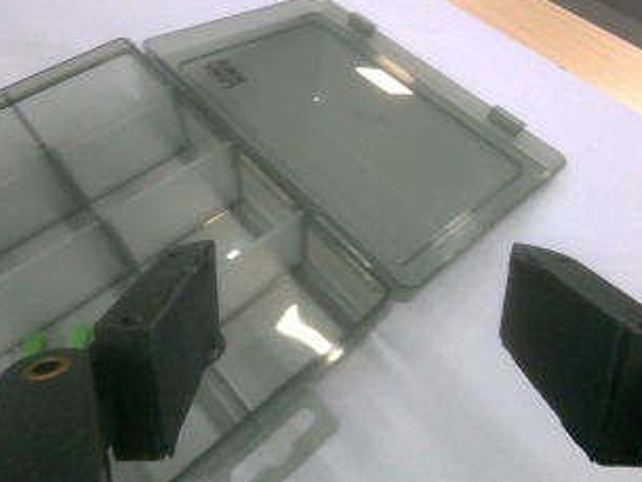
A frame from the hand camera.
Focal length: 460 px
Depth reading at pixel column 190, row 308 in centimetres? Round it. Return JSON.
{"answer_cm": 8}
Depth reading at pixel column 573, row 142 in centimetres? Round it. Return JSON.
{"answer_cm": 27}
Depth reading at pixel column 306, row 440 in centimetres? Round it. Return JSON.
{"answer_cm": 15}
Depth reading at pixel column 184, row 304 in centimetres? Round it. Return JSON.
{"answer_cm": 8}
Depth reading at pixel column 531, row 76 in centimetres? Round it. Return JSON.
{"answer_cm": 30}
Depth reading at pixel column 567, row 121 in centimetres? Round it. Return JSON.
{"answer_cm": 28}
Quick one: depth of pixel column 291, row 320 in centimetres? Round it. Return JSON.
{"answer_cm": 20}
